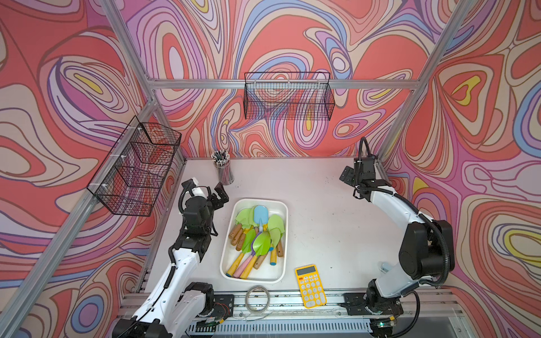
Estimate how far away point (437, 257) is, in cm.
46.7
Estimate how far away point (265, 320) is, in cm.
72.5
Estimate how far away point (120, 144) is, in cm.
74.7
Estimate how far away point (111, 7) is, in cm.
68.8
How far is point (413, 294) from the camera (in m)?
0.690
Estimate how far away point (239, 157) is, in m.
1.268
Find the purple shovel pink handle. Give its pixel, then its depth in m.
(238, 273), 0.800 m
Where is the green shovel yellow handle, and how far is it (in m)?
(261, 245), 0.850 m
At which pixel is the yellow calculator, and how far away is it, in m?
(312, 294), 0.769 m
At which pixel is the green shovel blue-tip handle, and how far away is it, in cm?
(275, 236), 90.0 cm
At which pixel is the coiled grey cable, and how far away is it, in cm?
(247, 291), 76.5 cm
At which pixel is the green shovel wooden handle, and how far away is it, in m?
(245, 218), 0.947 m
